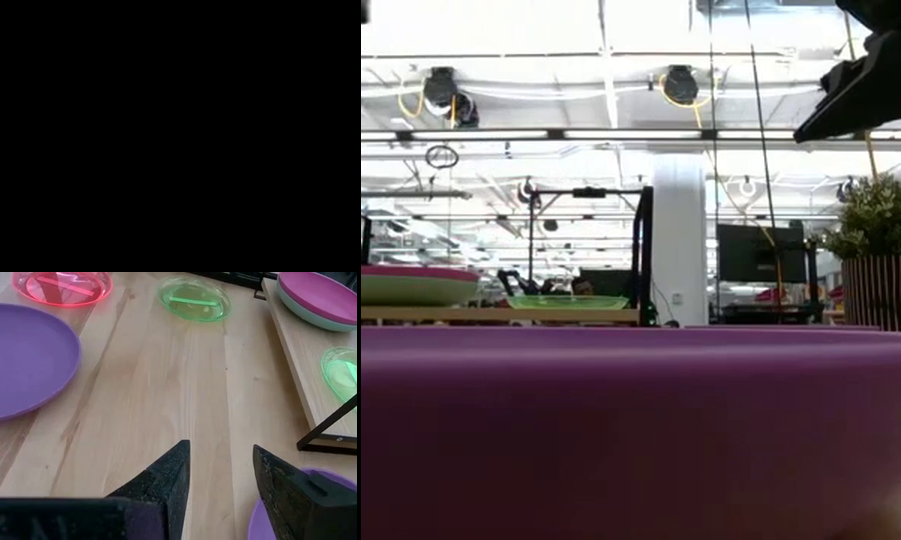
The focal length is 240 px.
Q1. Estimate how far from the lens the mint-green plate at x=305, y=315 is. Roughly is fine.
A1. ~408mm

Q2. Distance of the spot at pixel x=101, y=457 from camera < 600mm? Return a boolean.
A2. true

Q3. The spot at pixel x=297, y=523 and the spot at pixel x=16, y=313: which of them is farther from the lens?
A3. the spot at pixel x=16, y=313

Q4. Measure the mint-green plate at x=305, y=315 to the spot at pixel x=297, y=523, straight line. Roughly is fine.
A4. ~438mm

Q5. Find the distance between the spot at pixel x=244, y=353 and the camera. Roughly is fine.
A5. ~419mm

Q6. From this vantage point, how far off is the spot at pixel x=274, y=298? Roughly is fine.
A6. ~459mm

